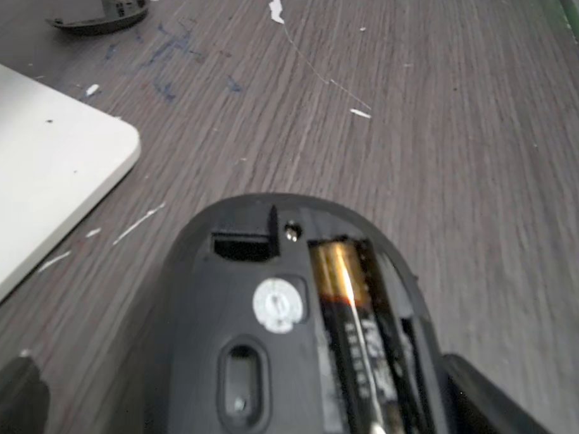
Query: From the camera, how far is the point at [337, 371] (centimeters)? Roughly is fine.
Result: The camera is 9 centimeters from the point at [337, 371].
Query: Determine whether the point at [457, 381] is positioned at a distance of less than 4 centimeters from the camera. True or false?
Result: False.
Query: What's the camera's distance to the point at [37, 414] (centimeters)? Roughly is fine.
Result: The camera is 10 centimeters from the point at [37, 414].
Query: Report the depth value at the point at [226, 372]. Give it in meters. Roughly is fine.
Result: 0.09 meters, roughly.
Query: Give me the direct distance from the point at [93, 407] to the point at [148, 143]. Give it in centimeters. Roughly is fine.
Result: ~8 centimeters
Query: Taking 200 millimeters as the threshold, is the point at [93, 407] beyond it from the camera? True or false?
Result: False.
